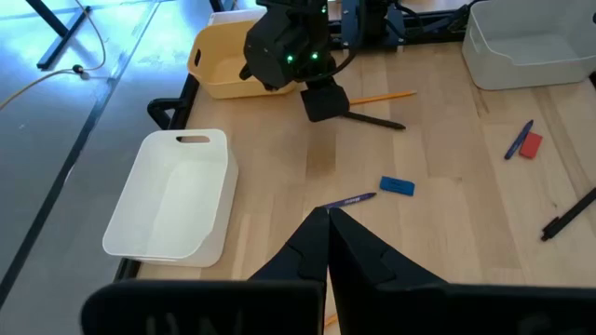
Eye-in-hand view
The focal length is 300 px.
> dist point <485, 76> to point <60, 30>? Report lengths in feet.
10
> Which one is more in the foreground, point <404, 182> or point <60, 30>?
point <404, 182>
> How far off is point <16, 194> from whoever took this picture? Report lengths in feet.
5
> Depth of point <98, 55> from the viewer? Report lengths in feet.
7
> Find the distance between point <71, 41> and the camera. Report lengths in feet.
8
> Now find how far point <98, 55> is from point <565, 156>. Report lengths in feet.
9
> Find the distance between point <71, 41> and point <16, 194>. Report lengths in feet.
5
